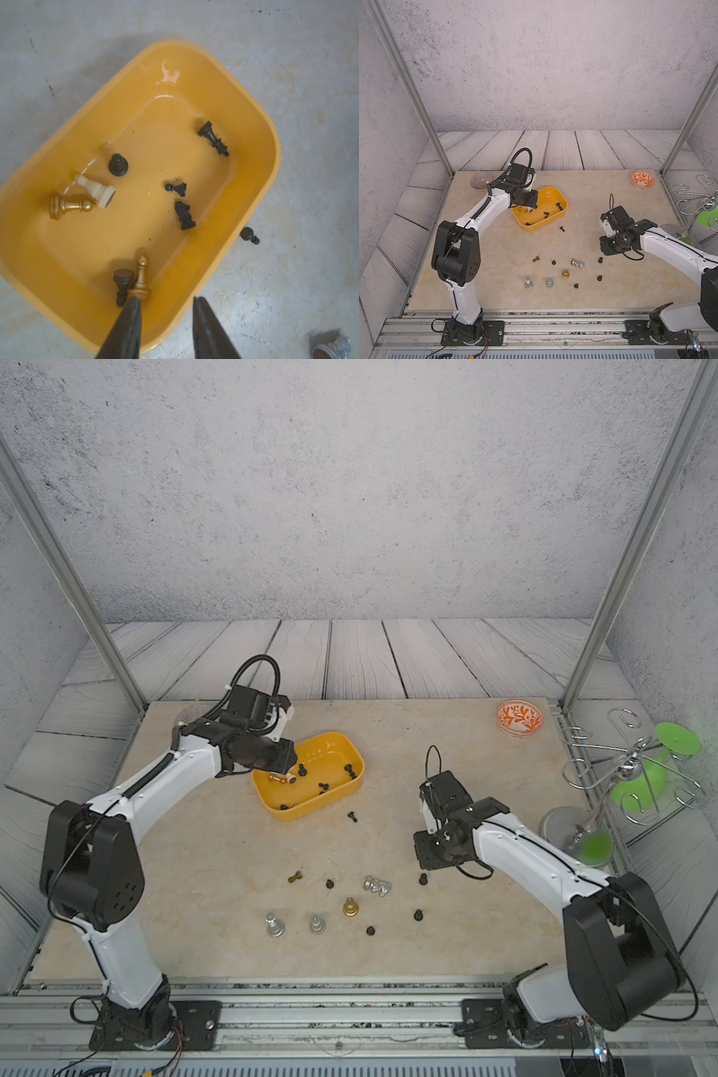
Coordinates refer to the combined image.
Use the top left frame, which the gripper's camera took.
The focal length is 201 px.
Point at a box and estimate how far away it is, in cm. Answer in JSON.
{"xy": [252, 131], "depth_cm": 21.0}
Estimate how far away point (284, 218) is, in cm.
26.0
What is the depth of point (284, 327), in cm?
24.2
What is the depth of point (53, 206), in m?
0.191
